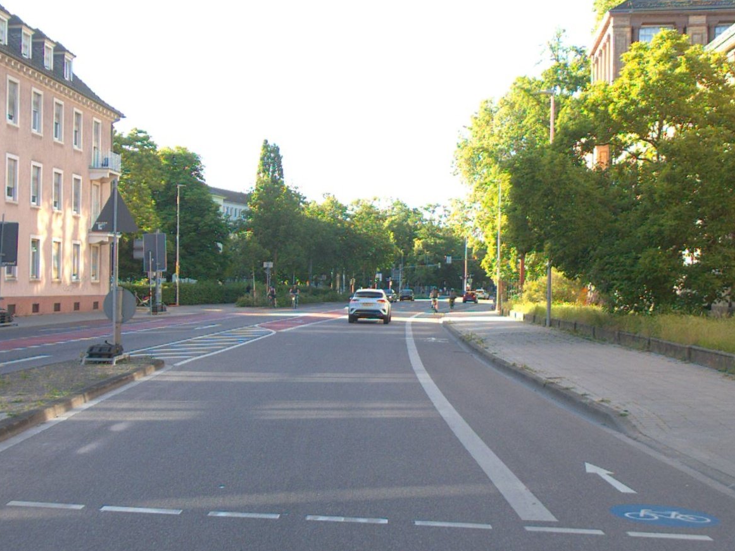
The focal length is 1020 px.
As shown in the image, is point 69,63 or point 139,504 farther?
point 69,63

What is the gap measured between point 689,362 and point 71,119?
4083 centimetres

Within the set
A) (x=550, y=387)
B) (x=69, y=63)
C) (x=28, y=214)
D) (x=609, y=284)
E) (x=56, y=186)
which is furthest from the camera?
(x=69, y=63)

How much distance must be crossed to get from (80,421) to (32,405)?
0.75 m

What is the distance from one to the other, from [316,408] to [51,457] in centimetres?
474

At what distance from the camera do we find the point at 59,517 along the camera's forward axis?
21.5 ft

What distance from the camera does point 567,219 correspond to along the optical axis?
2852cm

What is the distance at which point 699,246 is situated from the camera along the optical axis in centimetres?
2609

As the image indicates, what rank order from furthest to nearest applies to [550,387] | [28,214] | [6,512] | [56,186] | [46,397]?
[56,186]
[28,214]
[550,387]
[46,397]
[6,512]

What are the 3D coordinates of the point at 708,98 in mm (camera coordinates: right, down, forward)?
(9896, -4914, 30350)

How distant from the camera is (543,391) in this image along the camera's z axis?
679 inches

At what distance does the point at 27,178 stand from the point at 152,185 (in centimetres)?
2714

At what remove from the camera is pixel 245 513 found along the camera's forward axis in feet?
22.4

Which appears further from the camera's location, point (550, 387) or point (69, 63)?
point (69, 63)

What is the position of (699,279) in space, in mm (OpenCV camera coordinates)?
(8374, 93, 26311)

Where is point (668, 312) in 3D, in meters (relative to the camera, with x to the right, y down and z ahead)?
(7.73, 0.90, 26.72)

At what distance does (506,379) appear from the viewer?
756 inches

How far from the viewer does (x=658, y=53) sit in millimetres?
29553

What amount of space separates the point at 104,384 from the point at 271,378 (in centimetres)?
382

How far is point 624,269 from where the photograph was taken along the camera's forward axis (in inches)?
1101

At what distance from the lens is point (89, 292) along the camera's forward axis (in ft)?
185

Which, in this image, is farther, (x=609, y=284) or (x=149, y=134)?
(x=149, y=134)

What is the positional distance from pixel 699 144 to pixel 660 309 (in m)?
4.17
